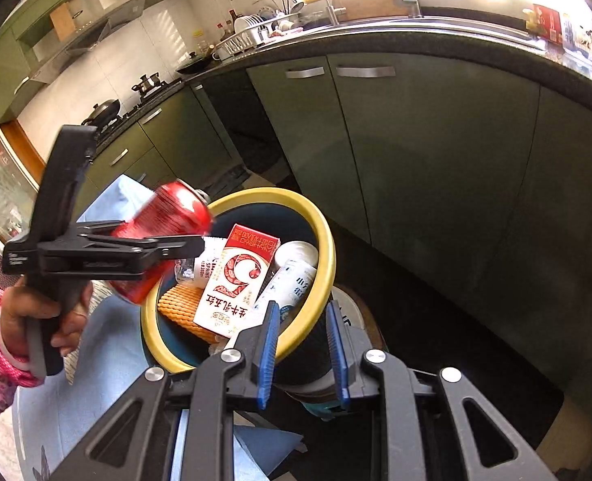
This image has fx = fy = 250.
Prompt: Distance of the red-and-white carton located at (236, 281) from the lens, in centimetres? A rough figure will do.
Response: roughly 24 cm

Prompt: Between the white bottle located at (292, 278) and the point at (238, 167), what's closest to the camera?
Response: the white bottle located at (292, 278)

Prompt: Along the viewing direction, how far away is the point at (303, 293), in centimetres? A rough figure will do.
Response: roughly 22 cm

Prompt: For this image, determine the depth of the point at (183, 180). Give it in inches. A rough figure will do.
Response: roughly 63 in

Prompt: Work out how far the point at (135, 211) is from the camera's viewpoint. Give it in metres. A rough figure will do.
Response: roughly 0.37 m

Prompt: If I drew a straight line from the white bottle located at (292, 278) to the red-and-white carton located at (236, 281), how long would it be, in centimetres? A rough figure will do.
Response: roughly 6 cm

